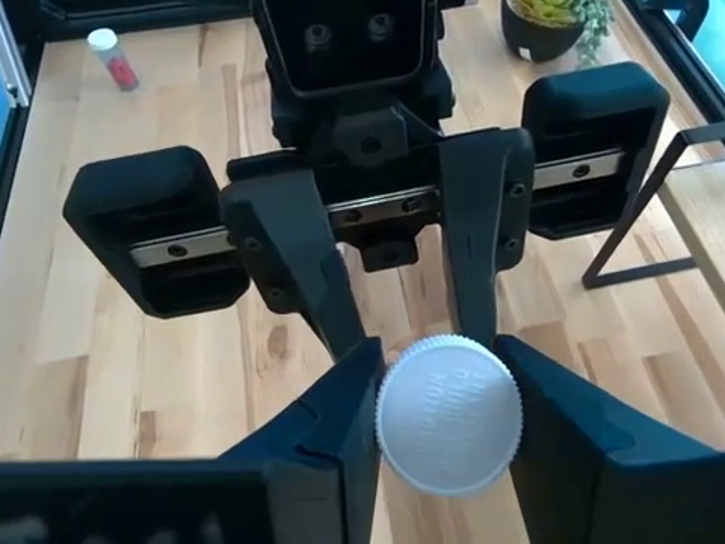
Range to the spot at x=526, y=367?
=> ~8.5 cm
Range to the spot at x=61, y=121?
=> ~55.6 cm
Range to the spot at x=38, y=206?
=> ~50.0 cm
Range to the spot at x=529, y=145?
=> ~15.4 cm
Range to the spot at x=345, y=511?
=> ~6.4 cm
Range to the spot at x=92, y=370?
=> ~41.4 cm
